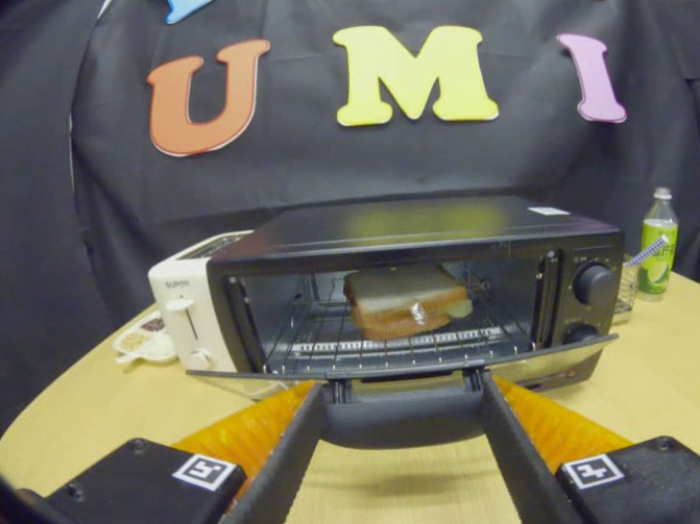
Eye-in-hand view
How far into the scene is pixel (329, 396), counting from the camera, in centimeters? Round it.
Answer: 14
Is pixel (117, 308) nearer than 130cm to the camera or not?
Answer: yep
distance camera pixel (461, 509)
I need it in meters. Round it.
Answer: 0.16
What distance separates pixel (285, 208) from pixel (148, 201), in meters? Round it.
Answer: 0.35
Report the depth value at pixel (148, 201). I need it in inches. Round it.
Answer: 27
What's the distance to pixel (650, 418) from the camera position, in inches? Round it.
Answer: 7
